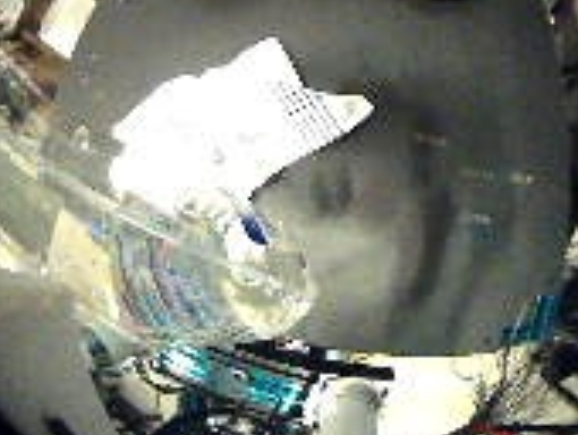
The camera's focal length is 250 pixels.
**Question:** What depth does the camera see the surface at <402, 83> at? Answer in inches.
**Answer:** 12.1 inches

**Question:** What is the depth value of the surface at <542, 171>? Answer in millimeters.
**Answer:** 269 millimeters

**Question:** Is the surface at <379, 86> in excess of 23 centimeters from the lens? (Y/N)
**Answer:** Y

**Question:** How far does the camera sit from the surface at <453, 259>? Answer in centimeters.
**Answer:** 32.0 centimeters

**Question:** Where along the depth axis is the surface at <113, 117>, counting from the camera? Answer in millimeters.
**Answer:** 448 millimeters

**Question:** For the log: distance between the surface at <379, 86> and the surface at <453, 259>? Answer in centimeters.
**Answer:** 27.0 centimeters

